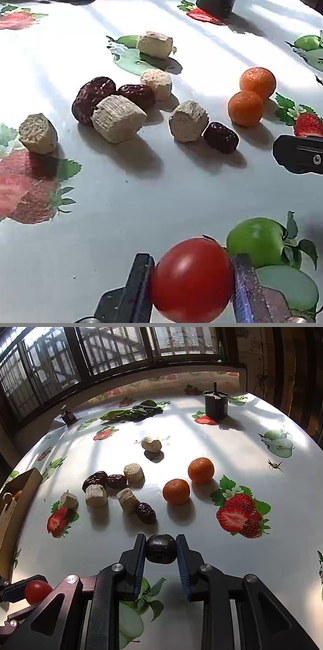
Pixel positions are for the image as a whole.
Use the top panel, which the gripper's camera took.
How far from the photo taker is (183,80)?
30.8cm

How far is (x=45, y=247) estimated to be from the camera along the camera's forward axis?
17.2 cm

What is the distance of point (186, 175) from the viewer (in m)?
0.227

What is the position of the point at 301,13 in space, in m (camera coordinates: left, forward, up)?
(-0.227, 0.474, 0.251)

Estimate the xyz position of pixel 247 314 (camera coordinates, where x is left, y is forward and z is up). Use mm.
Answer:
(-23, 80, -41)

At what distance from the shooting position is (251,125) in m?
0.271

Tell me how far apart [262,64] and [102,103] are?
0.746ft

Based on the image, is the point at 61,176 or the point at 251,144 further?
the point at 251,144

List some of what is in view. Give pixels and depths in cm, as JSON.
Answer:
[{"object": "red tomato", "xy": [191, 281], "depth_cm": 9.6}]

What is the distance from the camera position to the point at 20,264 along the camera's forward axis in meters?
0.162

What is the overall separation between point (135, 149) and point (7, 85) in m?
0.132

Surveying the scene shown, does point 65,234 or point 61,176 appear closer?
point 65,234

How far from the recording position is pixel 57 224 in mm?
184

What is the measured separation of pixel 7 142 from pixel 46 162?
3.6 cm

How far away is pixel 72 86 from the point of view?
0.272 m

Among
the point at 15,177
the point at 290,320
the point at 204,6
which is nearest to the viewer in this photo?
the point at 290,320

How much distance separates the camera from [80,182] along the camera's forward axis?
207 millimetres

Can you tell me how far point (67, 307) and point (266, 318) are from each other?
0.111 m
